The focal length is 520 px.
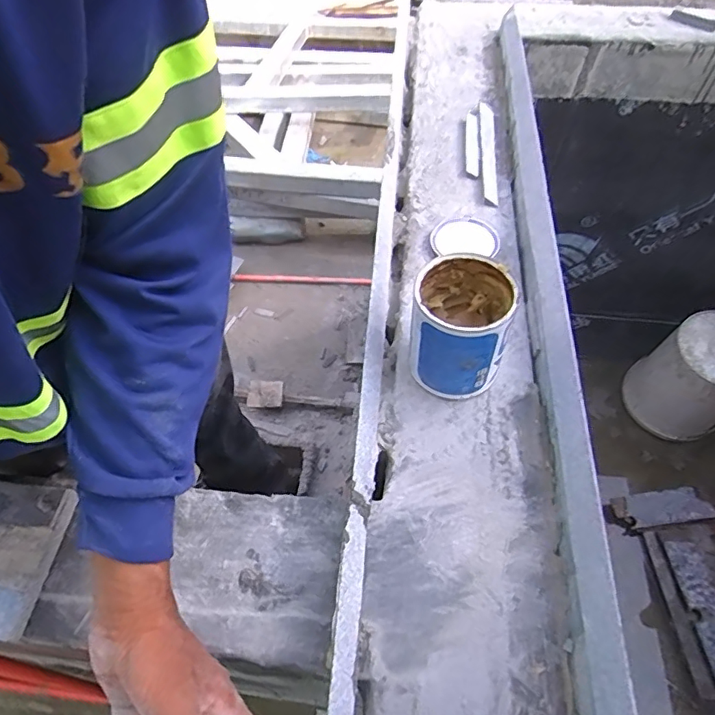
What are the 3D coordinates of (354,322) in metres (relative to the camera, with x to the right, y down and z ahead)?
(-0.011, -0.135, 2.008)

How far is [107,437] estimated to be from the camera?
342 millimetres

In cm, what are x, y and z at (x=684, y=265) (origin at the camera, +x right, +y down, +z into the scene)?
(102.9, -29.1, 162.2)

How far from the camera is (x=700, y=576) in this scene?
1.48 meters

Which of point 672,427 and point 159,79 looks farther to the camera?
point 672,427

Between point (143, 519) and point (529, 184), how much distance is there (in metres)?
0.65

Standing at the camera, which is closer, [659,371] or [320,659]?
[320,659]

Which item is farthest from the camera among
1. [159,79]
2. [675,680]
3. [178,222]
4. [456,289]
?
[675,680]

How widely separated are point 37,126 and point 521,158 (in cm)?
68.6

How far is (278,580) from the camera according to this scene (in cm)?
47.2

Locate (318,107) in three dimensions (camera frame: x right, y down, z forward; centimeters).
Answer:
(-17.9, -114.1, 235.0)

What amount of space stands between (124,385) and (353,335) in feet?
5.43

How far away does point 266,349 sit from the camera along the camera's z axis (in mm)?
2002

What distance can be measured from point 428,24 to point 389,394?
2.890 feet

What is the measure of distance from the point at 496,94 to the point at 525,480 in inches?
27.81

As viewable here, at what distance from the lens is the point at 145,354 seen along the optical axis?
32.9cm

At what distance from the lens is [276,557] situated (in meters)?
0.48

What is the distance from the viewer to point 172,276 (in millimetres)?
327

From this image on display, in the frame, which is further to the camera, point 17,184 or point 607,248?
point 607,248

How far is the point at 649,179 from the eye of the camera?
4.276 ft

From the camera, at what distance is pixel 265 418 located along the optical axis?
143.0cm

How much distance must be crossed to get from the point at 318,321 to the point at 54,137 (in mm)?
1820

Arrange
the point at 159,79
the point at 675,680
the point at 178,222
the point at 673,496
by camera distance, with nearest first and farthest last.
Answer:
the point at 159,79 < the point at 178,222 < the point at 675,680 < the point at 673,496
